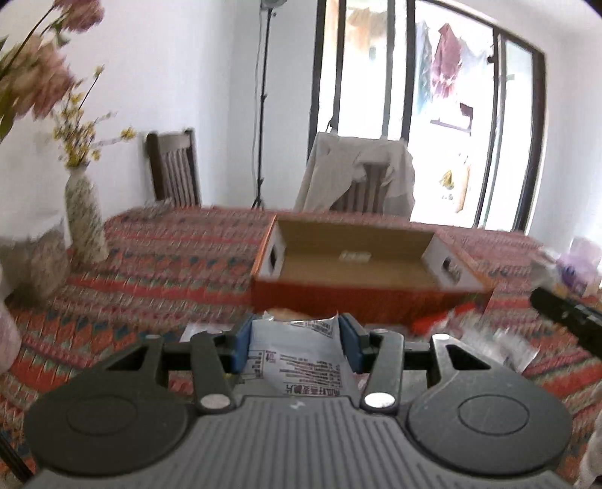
Is the surface at (116, 114) located more distant from the camera compared to the silver snack packet near (301, 357)? Write 1 for yes and 0 for no.
Answer:
1
Find the depth of the open orange cardboard box near (358, 263).
Answer:
53 cm.
distance camera the patterned red tablecloth near (169, 263)
Answer:
48 cm.
The surface at (412, 207) and the floral vase near (85, 222): which of them is farther from the lens?
Answer:
The surface at (412, 207).
How far are the surface at (196, 57) and the patterned red tablecloth near (169, 263) from each other?
Answer:
116 cm.
Give the range difference of the surface at (403, 58) relative to the surface at (267, 272).
Answer:
138 cm.
When you look at this picture and think about how far things are from the camera, which would you say is nearer, the surface at (196, 57) or the surface at (235, 158)?
Answer:
The surface at (196, 57).
Tell me how far into the scene the surface at (457, 82) sits, measured from the camera.
Answer:
236 cm.
